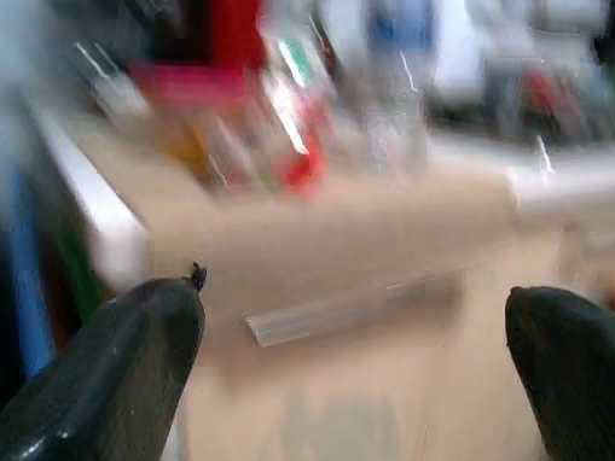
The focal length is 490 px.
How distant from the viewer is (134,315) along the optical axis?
0.246 feet

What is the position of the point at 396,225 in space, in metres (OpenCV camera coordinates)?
(0.062, -0.003, 0.338)

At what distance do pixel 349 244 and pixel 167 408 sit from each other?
0.787ft

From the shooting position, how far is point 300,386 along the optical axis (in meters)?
0.361

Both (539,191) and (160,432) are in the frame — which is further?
(539,191)

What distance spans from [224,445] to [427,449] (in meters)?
0.262

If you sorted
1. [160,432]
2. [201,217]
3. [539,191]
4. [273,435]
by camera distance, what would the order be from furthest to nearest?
[539,191] → [273,435] → [201,217] → [160,432]

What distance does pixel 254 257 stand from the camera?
0.281m

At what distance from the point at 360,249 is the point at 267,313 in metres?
0.075

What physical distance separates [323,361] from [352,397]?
6.3cm

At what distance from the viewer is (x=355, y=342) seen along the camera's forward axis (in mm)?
371

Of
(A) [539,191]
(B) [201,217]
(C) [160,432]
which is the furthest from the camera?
(A) [539,191]

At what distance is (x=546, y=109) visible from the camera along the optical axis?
79.1 cm

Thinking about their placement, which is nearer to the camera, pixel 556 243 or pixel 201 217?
pixel 201 217

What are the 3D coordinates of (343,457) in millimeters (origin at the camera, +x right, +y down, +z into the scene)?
(33, 205, 428)

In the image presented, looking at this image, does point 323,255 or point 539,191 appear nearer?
point 323,255

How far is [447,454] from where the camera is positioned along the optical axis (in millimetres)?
537

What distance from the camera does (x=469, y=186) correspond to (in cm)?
38.4

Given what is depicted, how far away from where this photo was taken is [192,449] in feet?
1.078

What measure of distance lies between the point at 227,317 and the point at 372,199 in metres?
0.123

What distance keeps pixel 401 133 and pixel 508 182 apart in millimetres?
100

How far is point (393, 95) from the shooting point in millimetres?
399

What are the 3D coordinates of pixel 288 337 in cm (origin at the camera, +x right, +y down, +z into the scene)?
(-1.3, 7.2, 32.3)
